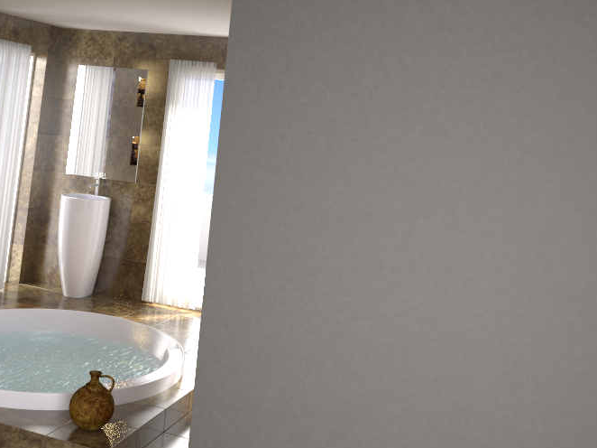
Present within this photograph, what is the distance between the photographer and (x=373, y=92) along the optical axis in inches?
114

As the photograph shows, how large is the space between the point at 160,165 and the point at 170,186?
22 cm

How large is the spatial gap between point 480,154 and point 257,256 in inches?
35.9

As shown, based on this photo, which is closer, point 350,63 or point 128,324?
point 350,63

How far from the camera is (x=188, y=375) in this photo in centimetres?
528

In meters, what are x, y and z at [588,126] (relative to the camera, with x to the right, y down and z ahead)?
(0.98, -0.33, 2.71)

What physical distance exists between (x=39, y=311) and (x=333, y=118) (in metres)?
3.85

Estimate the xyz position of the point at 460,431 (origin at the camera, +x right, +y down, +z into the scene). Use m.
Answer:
(0.54, 0.67, 2.93)

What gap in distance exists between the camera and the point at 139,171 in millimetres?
7400

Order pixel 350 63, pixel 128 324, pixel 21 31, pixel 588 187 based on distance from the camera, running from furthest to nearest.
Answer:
pixel 21 31, pixel 128 324, pixel 350 63, pixel 588 187

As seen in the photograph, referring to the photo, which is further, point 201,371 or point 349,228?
point 201,371

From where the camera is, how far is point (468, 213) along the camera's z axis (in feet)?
9.34

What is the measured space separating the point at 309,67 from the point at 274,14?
0.26 m

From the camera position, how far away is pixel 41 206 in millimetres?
7728

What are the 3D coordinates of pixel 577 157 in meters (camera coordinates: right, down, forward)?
(0.94, -0.23, 2.73)

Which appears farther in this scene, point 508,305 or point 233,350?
point 233,350

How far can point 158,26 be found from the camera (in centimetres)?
665

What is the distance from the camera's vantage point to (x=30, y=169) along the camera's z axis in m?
7.50

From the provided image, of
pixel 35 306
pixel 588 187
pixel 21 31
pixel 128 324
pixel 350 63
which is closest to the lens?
pixel 588 187

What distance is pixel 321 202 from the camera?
299cm

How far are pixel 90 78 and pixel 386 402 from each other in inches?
213

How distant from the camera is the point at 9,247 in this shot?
760 cm

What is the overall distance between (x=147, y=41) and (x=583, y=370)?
18.0 feet
